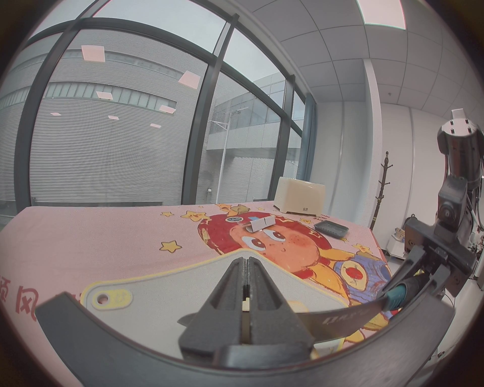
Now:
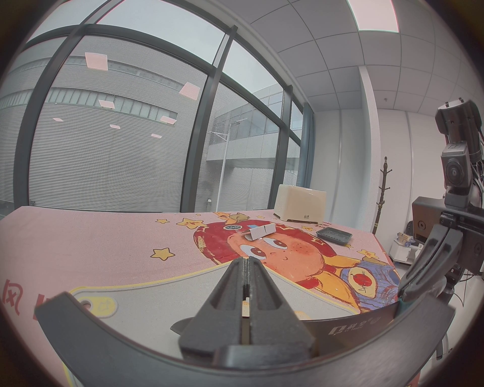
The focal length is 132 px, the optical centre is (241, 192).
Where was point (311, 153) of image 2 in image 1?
[312, 144]
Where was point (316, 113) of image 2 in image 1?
[318, 103]
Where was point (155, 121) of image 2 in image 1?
[154, 111]
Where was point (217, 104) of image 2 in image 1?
[217, 93]
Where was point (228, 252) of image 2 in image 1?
[230, 243]
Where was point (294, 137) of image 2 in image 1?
[295, 127]
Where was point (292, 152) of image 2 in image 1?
[293, 142]
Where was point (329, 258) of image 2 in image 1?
[325, 251]
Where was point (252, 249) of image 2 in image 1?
[252, 240]
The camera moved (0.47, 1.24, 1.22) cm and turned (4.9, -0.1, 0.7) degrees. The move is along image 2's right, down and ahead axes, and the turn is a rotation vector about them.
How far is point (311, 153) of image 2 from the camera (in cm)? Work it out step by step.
In image 1: (312, 144)
Lens distortion: too large to triangulate
Estimated depth: about 259.2 cm
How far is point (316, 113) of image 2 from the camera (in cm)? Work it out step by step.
In image 1: (318, 103)
Lens distortion: too large to triangulate
Estimated depth: about 258.9 cm
